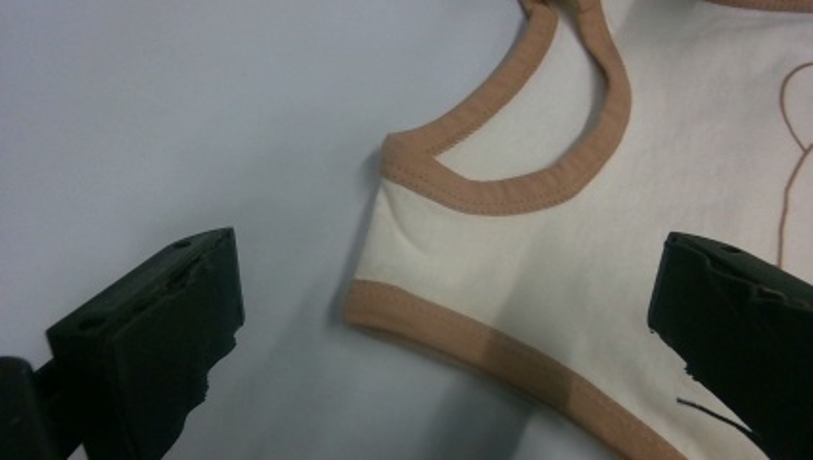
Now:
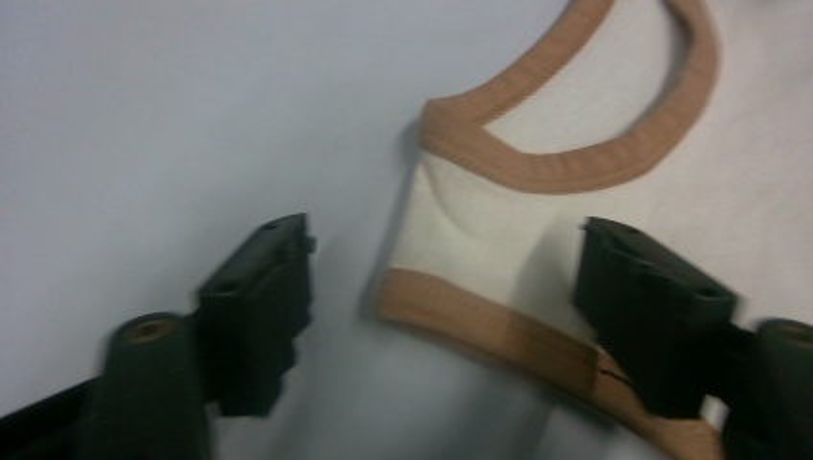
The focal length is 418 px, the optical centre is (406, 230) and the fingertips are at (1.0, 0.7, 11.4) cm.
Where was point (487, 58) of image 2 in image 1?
[440, 97]
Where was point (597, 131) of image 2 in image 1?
[531, 161]
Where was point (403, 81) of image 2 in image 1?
[365, 116]
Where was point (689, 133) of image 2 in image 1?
[606, 164]
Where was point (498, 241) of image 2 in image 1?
[448, 256]
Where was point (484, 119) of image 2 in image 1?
[436, 151]
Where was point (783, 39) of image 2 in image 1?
[679, 89]
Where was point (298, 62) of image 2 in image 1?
[270, 95]
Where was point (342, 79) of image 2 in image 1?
[310, 112]
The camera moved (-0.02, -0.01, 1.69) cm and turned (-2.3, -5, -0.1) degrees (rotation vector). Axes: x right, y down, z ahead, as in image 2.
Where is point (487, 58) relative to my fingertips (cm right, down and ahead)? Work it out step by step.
Match in image 1: (440, 97)
Lens distortion: small
Without the rotation = (440, 97) rotated by (2.3, 5, 0.1) degrees = (478, 77)
Shift in y = 77 − 58 = 19 px
Pixels from centre = 77 − 230 = -153 px
Depth = (focal length × move down − pixels from centre × move ahead) / shift = (418 × (-0.01) − (-153) × 1.69) / 19 = (-4.18 − (-258.57)) / 19 = 254.39 / 19 = 13.4 cm
Right of the camera = (x − centre x) × depth / focal length = (487 − 406) × 13.4 / 418 = 2.6 cm
Down from the camera = (y − centre y) × depth / focal length = (58 − 230) × 13.4 / 418 = -5.5 cm
From the fingertips = (right, down, depth) − fingertips = (2.6, -5.5, 13.4) − (1.0, 0.7, 11.4) = (1.6, -6.2, 2.0) cm
Would closing now pinch that exact spot? no
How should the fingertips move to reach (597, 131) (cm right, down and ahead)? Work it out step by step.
Match in image 1: (531, 161)
Lens distortion: small
Without the rotation = (531, 161) rotated by (2.3, 5, 0.1) degrees = (573, 141)
Shift in x = 573 − 597 = -24 px
Pixels from centre = 573 − 406 = 167 px
Depth = (focal length × move right − pixels from centre × move ahead) / shift = (418 × (-0.02) − 167 × 1.69) / (-24) = (-8.36 − 282.23) / (-24) = -290.59 / (-24) = 12.1 cm
Right of the camera = (x − centre x) × depth / focal length = (597 − 406) × 12.1 / 418 = 5.5 cm
Down from the camera = (y − centre y) × depth / focal length = (131 − 230) × 12.1 / 418 = -2.9 cm
From the fingertips = (right, down, depth) − fingertips = (5.5, -2.9, 12.1) − (1.0, 0.7, 11.4) = (4.5, -3.6, 0.7) cm
Would closing now pinch that exact spot? no
